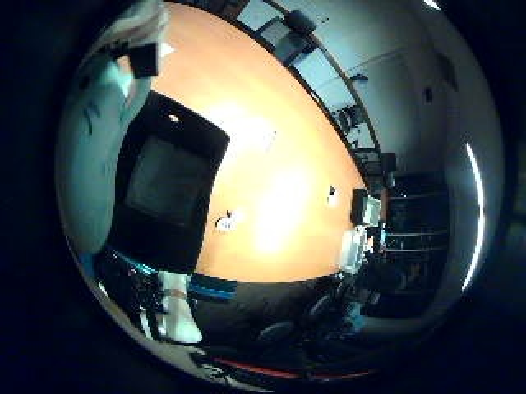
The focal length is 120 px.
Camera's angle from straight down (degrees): 31
